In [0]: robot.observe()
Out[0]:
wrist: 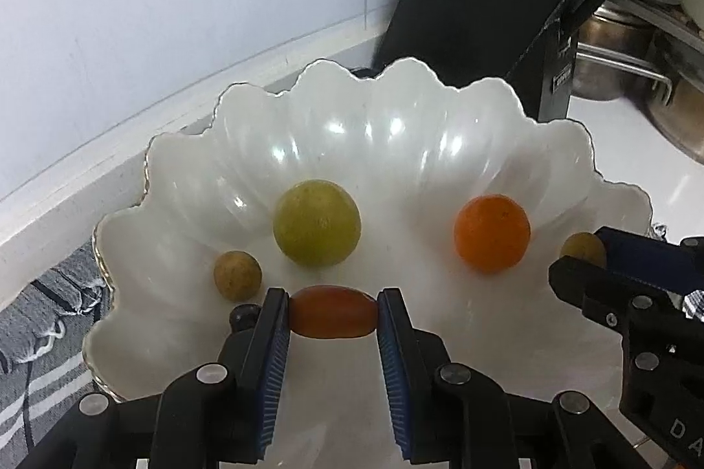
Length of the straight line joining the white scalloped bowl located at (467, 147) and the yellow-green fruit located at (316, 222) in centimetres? Around 12.1 centimeters
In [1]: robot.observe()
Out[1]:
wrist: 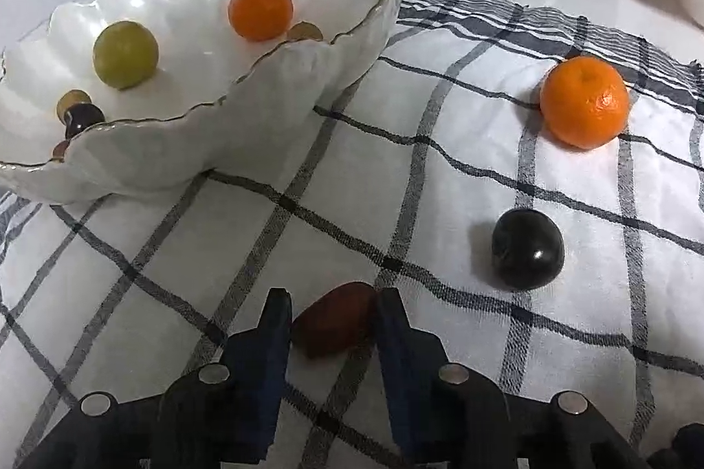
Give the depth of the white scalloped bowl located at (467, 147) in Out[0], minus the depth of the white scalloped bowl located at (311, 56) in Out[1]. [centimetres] 12.9 centimeters
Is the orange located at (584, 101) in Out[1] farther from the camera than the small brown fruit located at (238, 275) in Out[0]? No
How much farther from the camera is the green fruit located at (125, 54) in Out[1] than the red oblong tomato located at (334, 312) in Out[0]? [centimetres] 10.9 centimeters
